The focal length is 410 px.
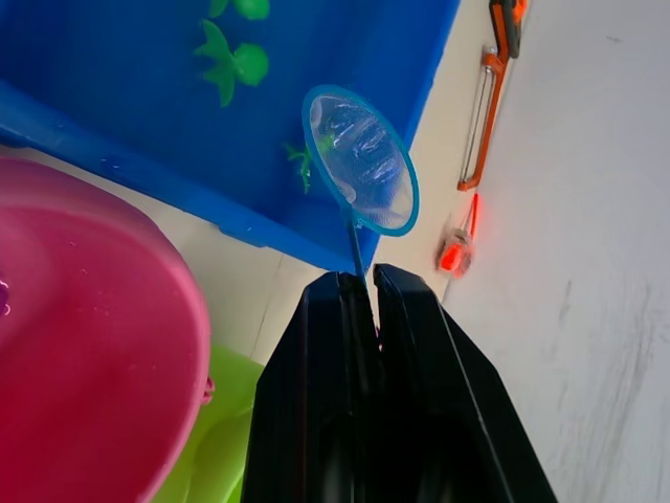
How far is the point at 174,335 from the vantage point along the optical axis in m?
0.144

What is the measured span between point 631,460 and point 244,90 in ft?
1.860

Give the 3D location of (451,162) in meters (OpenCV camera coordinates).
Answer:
(0.147, -0.107, 0.517)

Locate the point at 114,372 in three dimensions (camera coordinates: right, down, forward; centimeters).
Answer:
(-8.4, 4.7, 15.5)

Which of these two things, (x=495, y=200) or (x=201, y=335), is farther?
(x=495, y=200)

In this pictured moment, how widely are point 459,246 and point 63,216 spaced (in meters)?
0.514

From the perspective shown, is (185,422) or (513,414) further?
(185,422)

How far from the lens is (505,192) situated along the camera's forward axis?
0.610 m

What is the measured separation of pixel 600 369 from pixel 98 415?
54.5 cm

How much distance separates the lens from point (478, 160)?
23.00 inches

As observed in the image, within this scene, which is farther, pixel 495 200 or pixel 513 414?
pixel 495 200

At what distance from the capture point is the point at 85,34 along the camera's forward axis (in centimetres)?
16.4

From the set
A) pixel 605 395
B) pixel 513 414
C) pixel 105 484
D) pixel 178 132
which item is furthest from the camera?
pixel 605 395

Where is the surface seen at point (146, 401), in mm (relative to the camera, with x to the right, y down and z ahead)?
(-69, 56, 150)

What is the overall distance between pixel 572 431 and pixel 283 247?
50.8cm

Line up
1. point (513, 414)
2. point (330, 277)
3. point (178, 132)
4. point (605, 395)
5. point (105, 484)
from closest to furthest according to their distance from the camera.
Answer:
point (513, 414)
point (330, 277)
point (105, 484)
point (178, 132)
point (605, 395)

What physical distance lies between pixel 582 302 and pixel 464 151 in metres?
0.245

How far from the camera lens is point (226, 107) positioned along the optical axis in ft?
0.726

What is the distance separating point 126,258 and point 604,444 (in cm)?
57.6

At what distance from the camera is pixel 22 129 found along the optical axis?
0.101 metres

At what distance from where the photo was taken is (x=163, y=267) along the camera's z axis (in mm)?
127

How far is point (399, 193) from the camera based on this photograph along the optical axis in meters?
0.196

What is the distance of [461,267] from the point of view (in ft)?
1.908
